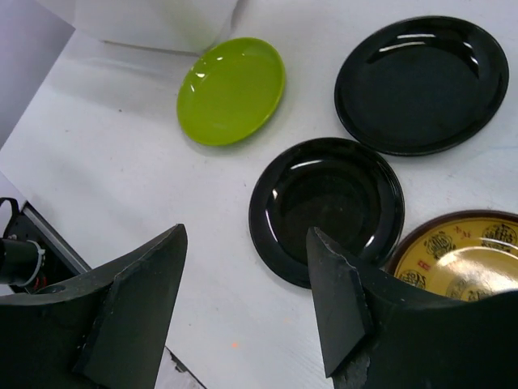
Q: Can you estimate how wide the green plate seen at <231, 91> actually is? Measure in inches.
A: 5.9
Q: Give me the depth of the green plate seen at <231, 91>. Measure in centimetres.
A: 40.7
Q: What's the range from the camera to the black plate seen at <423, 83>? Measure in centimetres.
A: 30.8
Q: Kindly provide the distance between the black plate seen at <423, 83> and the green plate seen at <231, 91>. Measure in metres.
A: 0.222
